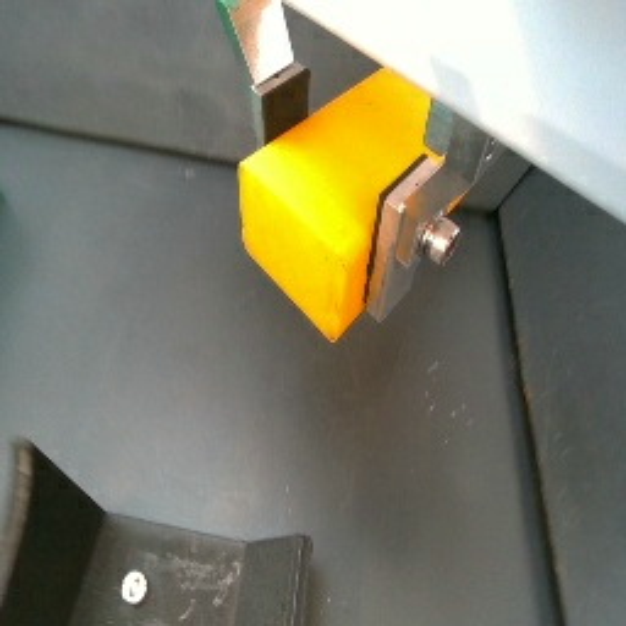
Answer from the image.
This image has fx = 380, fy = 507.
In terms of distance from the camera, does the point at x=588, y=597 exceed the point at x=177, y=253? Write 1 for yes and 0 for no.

0

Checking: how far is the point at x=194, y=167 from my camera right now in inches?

12.3 in.

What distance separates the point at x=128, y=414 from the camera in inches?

8.5 in.

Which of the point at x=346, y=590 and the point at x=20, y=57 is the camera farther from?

The point at x=20, y=57.

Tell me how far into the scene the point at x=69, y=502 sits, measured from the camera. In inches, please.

6.2 in.

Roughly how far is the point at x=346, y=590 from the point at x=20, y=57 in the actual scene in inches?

15.0 in.

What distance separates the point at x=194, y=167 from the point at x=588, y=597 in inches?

12.5 in.

